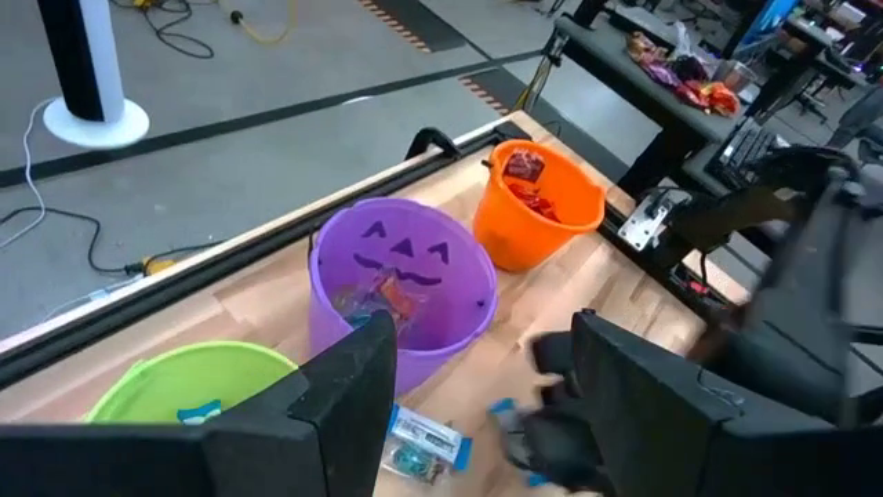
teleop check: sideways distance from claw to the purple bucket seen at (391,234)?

2.8 inches left

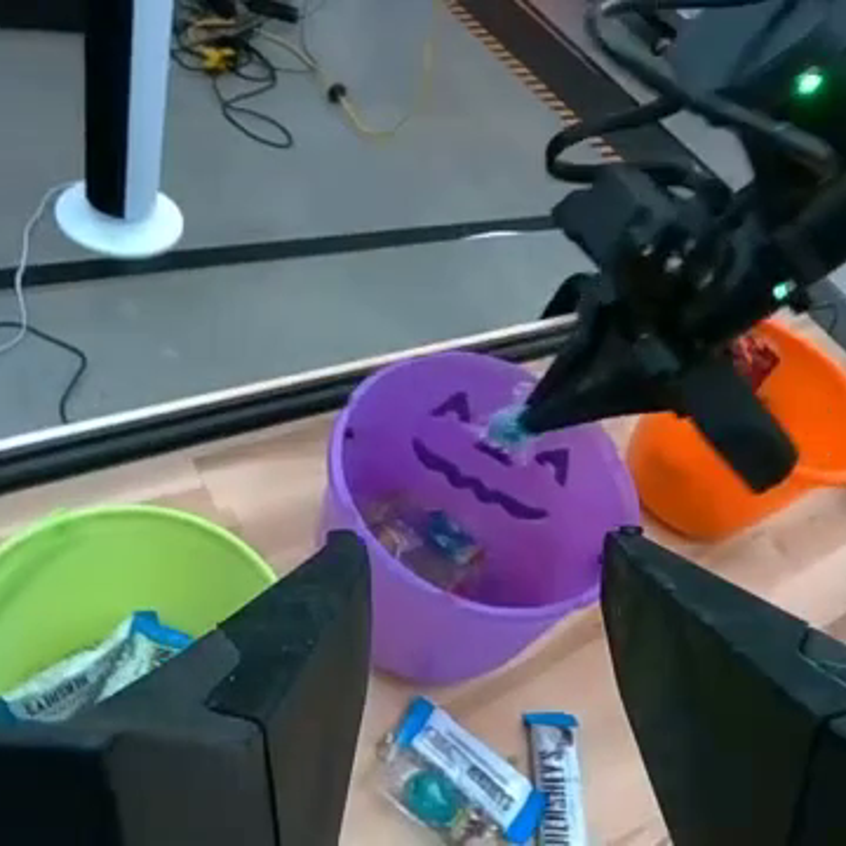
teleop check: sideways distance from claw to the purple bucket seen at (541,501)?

2.7 inches right

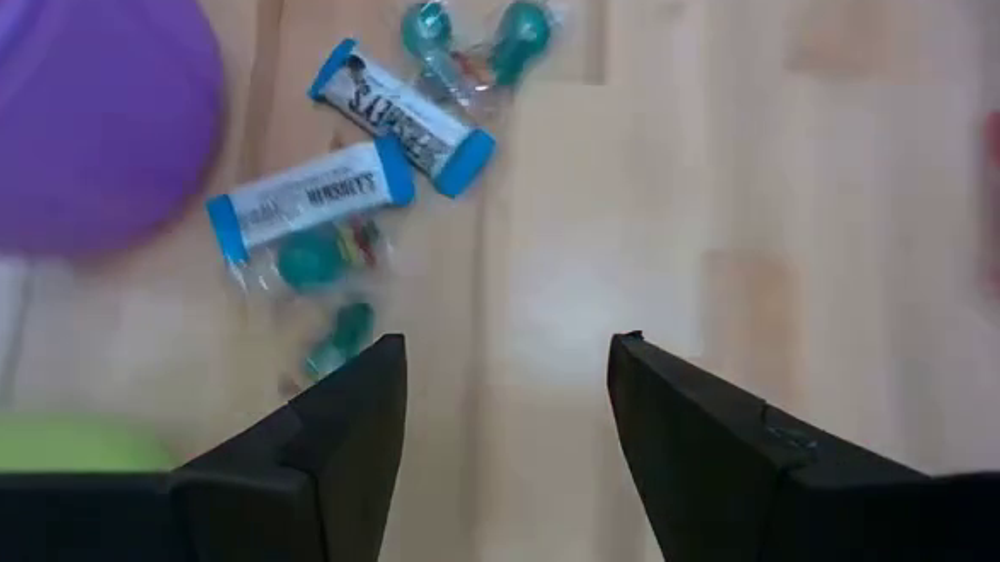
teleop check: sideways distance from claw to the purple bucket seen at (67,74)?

4.7 inches left

